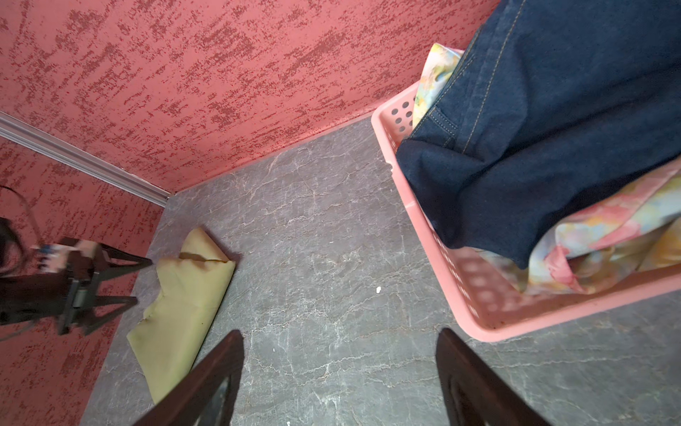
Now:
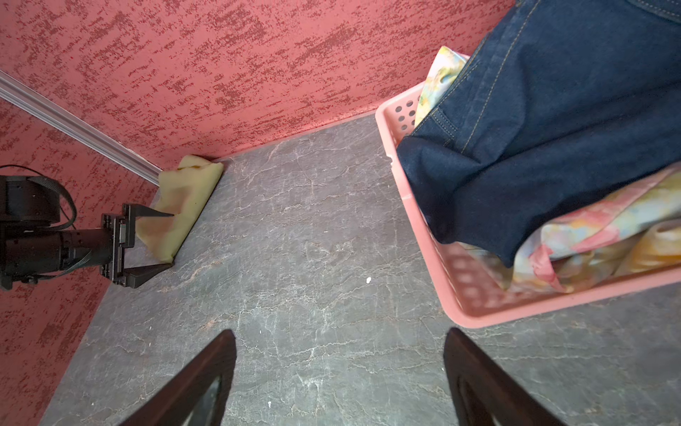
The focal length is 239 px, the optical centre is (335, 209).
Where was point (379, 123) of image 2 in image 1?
[375, 128]
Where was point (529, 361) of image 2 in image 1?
[553, 367]
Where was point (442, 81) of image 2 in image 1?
[437, 79]
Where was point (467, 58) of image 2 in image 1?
[461, 52]
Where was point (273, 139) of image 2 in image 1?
[272, 150]
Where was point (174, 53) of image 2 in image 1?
[166, 77]
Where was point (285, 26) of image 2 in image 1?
[273, 39]
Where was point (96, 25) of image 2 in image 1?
[87, 58]
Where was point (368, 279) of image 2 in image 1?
[378, 289]
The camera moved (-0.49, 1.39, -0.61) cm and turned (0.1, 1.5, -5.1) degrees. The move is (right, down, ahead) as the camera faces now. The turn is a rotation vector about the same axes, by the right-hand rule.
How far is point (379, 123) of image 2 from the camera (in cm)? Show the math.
Match in image 1: (375, 128)
Lens distortion: small
Without the rotation = (375, 128) rotated by (-0.1, -1.5, 5.1) degrees = (376, 132)
Parallax in y = 132 - 123 = 9 px, too small to triangulate
Depth ~ 29.8 cm
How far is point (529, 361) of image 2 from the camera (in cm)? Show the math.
Match in image 1: (553, 367)
Lens distortion: small, but non-square pixels can throw off triangulation
Depth ~ 20.8 cm
